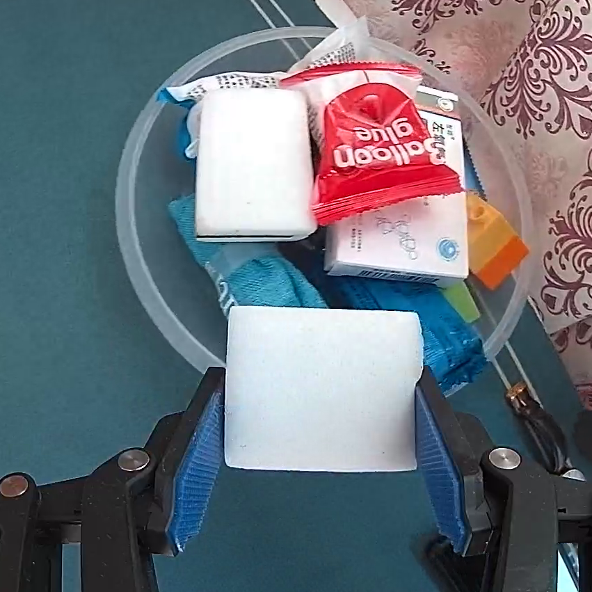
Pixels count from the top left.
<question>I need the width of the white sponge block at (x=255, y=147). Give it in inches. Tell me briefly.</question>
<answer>Roughly 1.7 inches.</answer>
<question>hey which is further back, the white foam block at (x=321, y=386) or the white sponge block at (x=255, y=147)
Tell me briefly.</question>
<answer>The white sponge block, I'd say.</answer>
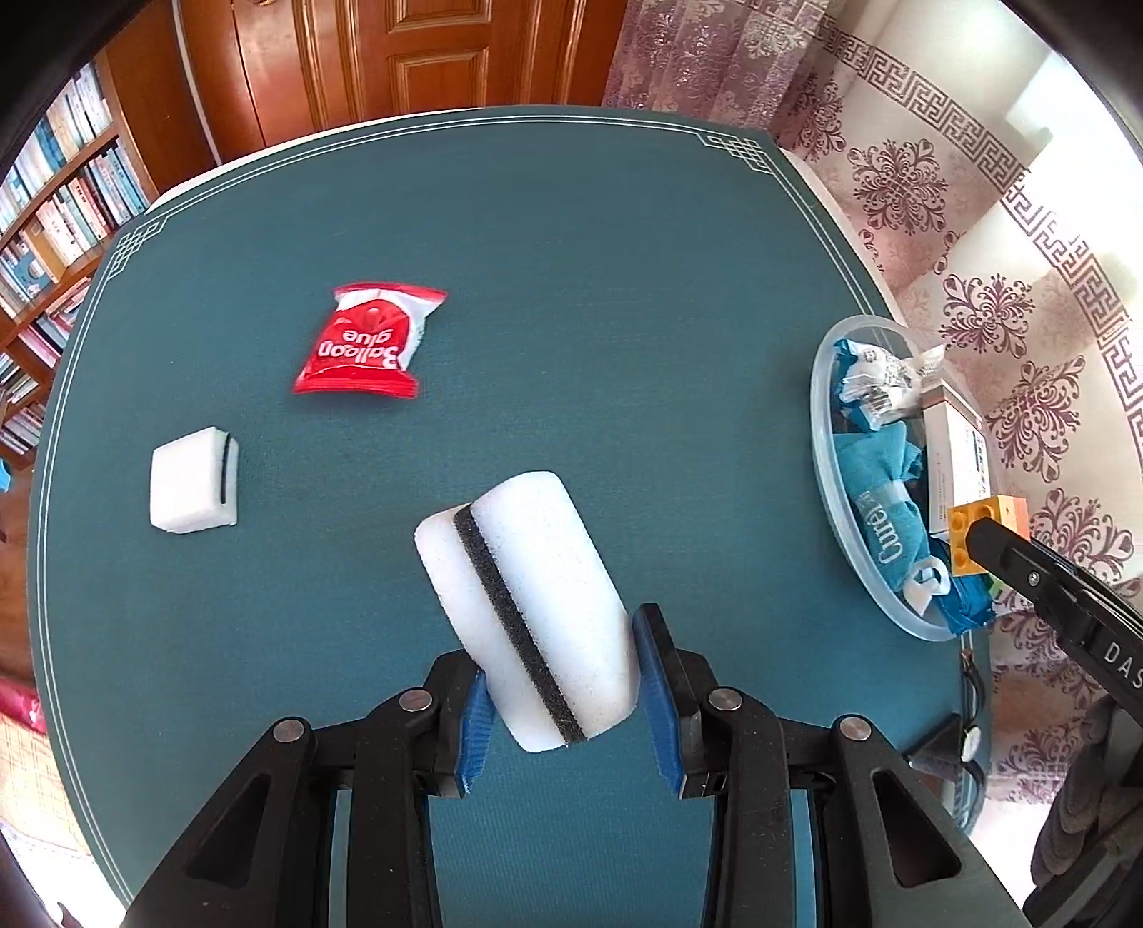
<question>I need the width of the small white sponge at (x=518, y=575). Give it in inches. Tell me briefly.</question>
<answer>Roughly 1.6 inches.</answer>
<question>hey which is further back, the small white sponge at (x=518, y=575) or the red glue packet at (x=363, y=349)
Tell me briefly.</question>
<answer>The red glue packet, I'd say.</answer>
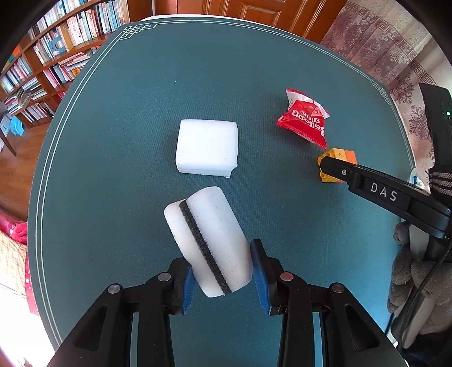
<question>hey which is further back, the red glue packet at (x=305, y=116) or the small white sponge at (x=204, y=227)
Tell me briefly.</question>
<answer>The red glue packet, I'd say.</answer>
